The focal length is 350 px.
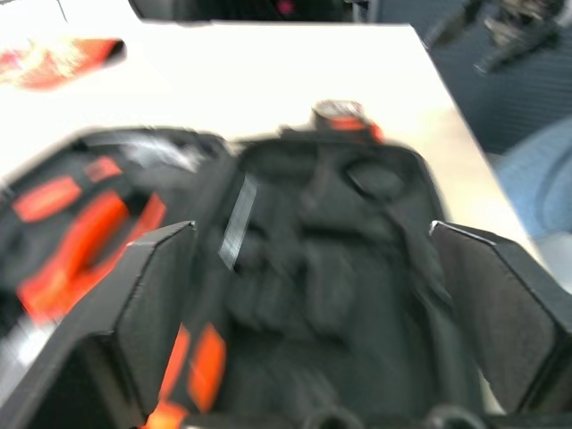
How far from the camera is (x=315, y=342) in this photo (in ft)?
0.55

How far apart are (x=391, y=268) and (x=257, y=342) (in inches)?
3.40

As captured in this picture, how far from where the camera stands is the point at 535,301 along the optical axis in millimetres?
62

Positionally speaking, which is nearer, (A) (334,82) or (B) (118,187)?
(B) (118,187)

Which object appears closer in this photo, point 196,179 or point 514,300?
point 514,300

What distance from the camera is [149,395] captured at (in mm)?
69

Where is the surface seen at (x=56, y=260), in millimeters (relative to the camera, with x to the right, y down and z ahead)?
(-124, 24, 190)

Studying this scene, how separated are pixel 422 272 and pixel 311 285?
5.7cm

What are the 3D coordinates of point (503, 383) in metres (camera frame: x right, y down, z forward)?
(0.043, 0.034, 0.070)

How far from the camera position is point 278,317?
0.568 ft

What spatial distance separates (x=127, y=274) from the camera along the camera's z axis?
0.07m

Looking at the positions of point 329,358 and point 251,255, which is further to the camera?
point 251,255

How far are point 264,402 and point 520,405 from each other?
0.10 metres

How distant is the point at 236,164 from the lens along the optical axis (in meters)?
0.27

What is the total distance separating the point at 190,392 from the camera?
13.9 centimetres

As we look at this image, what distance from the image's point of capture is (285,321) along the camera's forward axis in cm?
17.3

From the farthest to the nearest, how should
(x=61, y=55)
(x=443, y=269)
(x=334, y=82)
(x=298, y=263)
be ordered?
(x=61, y=55) → (x=334, y=82) → (x=298, y=263) → (x=443, y=269)

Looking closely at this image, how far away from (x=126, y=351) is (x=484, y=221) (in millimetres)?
261

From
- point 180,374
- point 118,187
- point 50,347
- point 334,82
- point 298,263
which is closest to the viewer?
point 50,347

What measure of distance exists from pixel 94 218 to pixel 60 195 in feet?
0.14

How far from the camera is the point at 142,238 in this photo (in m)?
0.08

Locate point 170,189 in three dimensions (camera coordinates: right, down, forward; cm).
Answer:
(-8.1, -1.9, 24.7)

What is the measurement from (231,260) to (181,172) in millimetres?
102
